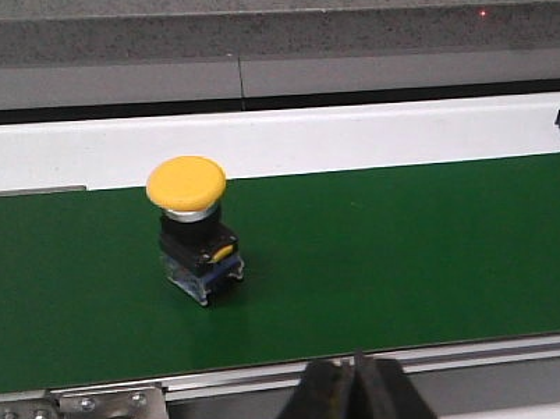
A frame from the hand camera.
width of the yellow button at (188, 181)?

4cm

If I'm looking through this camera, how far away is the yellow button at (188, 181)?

32cm

